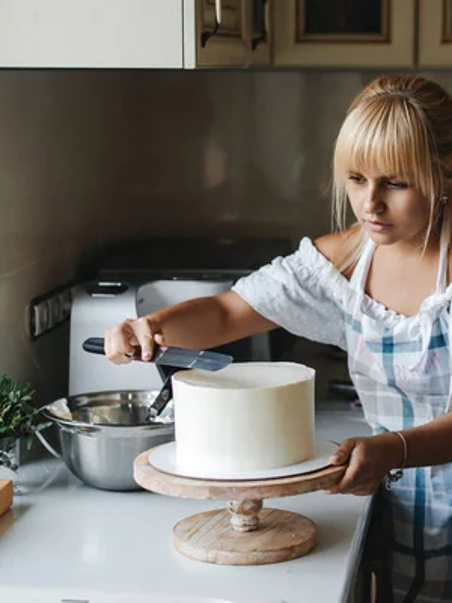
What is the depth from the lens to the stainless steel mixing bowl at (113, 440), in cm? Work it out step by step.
Edges: (35, 435), (174, 435)
Physical span across the line of sight ≈ 20.6 cm
Span in pixels = 174 - 35 = 139 px
Focal length ≈ 1260 px
Depth = focal length * physical span / span in pixels = 1260 * 20.6 / 139 = 186.7 cm
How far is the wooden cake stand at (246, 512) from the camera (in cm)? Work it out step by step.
Edges: (134, 460), (339, 480)
Physical span across the line of sight ≈ 26.1 cm
Span in pixels = sqrt((339 - 134)^2 + (480 - 460)^2) = 206 px
Depth = focal length * physical span / span in pixels = 1260 * 26.1 / 206 = 159.6 cm
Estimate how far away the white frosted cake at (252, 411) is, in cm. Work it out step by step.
Edges: (174, 416), (314, 416)
Physical span across the line of sight ≈ 17.1 cm
Span in pixels = 314 - 174 = 140 px
Depth = focal length * physical span / span in pixels = 1260 * 17.1 / 140 = 153.9 cm
